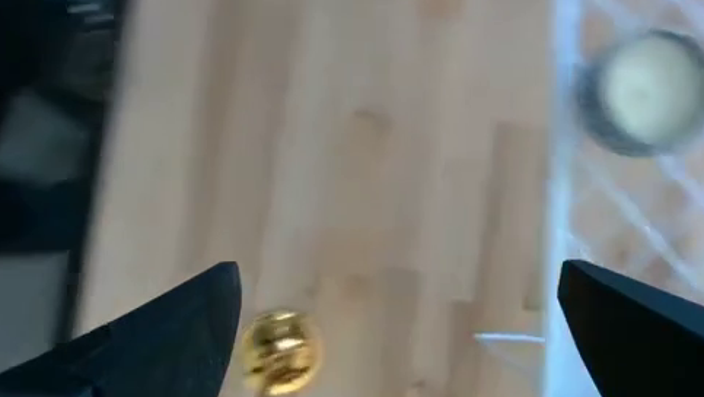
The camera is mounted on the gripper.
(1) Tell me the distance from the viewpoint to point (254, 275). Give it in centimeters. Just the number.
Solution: 39.5
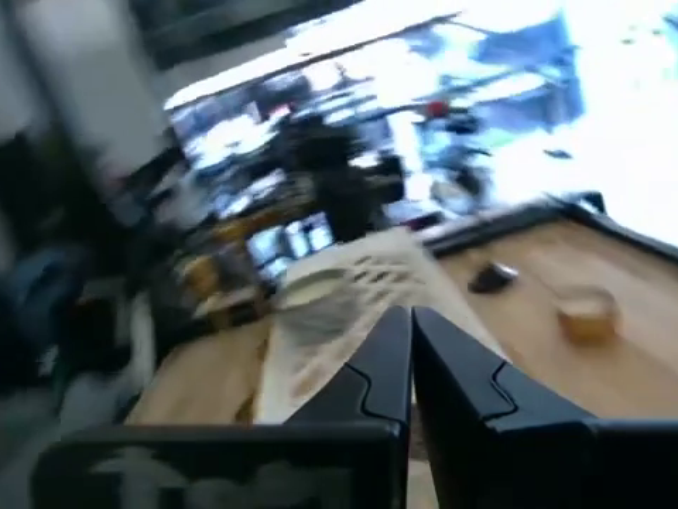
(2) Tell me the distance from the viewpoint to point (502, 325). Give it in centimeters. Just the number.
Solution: 53.4
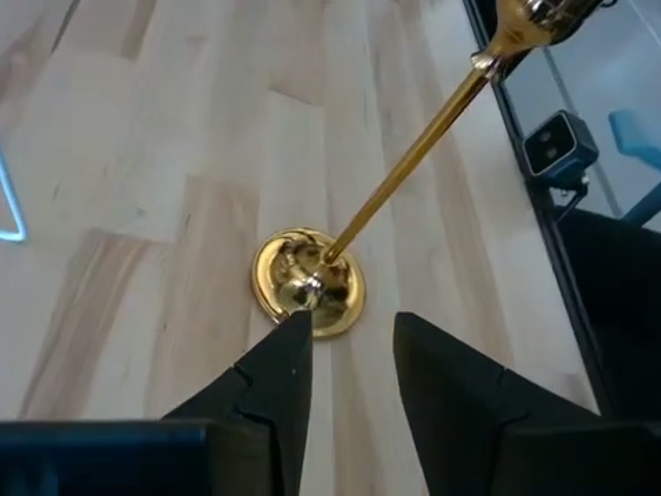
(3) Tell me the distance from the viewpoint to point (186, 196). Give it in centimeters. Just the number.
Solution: 27.7
